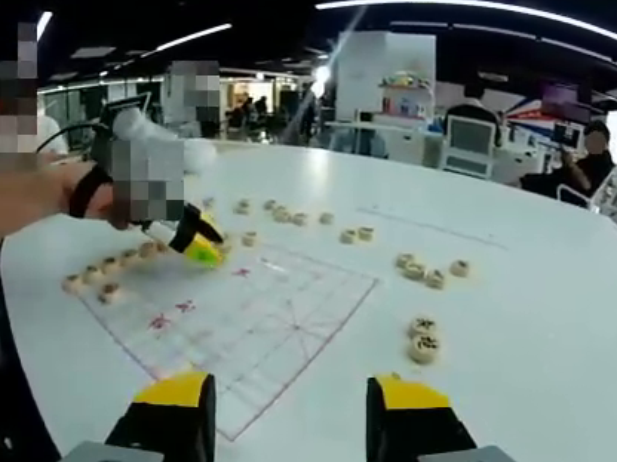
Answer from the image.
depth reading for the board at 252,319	28.3 centimetres
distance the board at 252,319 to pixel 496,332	24.4 centimetres
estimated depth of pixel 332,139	440.0 centimetres
